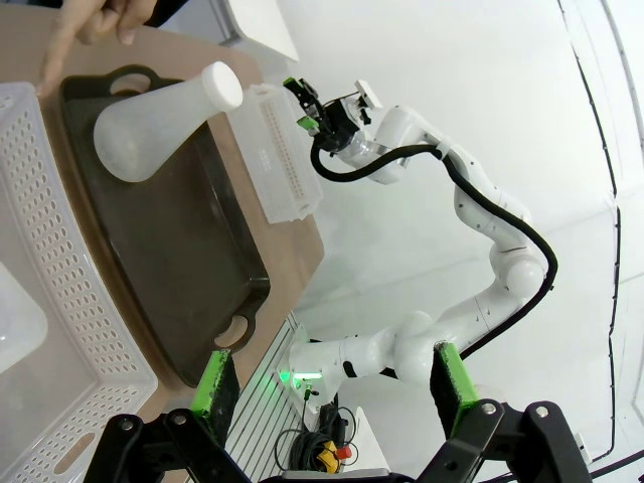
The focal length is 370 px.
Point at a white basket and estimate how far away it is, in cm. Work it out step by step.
Location: (263, 141)
Opposite edges: (252, 85), (303, 218)
Size in pixels = sqrt((303 - 252)**2 + (218 - 85)**2) = 142 px
Real size ~ 28.5 cm
Distance from the camera = focal length * real size / size in pixels = 370 * 28.5 / 142 = 74.3 cm
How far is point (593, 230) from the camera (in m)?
1.413
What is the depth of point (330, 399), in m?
1.032
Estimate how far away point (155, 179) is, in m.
0.453
